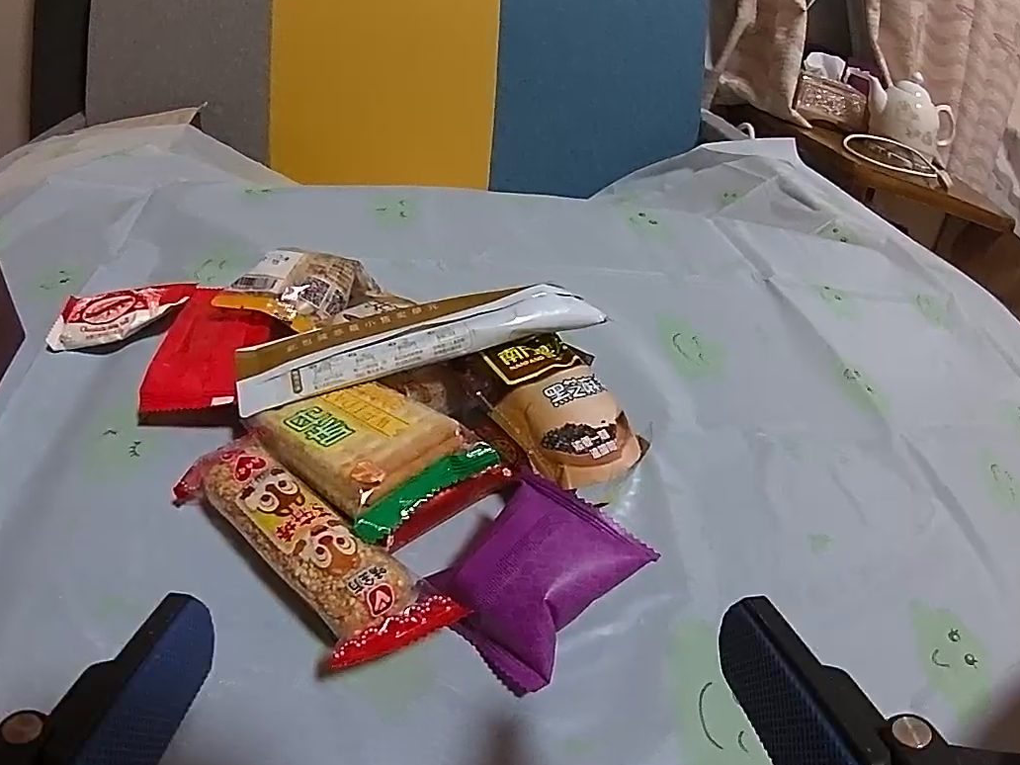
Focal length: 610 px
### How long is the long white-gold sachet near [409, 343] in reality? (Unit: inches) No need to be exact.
Measured along its longest side, the long white-gold sachet near [409, 343] is about 6 in.

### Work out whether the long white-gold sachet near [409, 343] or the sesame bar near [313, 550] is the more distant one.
Of the long white-gold sachet near [409, 343] and the sesame bar near [313, 550], the more distant from the viewpoint is the long white-gold sachet.

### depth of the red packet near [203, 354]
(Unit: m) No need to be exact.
The red packet near [203, 354] has a depth from the camera of 0.27 m.

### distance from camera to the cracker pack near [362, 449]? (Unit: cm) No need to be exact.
The camera is separated from the cracker pack near [362, 449] by 22 cm.

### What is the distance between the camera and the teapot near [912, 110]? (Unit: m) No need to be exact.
The range from the camera to the teapot near [912, 110] is 0.82 m.

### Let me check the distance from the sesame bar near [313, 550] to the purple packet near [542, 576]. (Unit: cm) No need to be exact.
The distance of the sesame bar near [313, 550] from the purple packet near [542, 576] is about 8 cm.

